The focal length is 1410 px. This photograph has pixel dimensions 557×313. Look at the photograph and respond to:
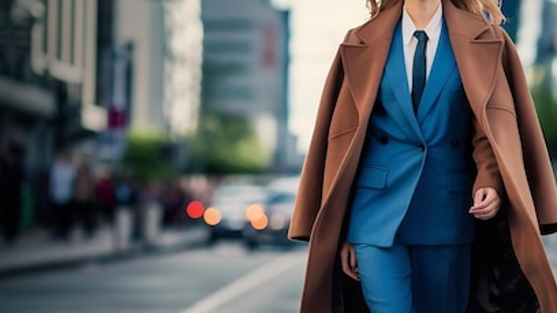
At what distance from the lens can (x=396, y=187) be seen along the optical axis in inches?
185

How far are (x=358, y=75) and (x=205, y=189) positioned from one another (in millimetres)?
48080

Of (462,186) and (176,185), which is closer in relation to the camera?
(462,186)

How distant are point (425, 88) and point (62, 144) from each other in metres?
38.0

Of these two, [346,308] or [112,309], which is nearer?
[346,308]

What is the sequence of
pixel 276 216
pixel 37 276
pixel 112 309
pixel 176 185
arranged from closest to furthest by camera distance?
1. pixel 112 309
2. pixel 37 276
3. pixel 276 216
4. pixel 176 185

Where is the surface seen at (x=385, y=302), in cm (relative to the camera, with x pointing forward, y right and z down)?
(461, 35, 48)

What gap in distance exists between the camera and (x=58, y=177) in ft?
92.5

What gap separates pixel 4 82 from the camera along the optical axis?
37544 mm

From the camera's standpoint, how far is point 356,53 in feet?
16.0

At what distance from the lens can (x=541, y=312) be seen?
15.6 ft

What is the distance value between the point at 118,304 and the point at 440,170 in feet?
31.7

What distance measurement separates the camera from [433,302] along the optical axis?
4.79 m

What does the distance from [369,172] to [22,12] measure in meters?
38.7

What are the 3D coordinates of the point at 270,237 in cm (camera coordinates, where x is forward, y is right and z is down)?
(3164, -17, 181)

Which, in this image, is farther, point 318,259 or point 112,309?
point 112,309

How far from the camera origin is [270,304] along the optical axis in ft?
47.1

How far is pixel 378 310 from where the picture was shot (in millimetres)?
4634

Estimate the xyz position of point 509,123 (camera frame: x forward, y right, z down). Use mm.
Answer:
(4771, 784, -111)

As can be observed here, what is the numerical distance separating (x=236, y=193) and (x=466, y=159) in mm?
32189

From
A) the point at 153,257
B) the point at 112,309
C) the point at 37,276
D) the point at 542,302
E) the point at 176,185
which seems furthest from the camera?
the point at 176,185

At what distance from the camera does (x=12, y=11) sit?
40.6 m

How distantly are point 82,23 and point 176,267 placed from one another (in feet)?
130
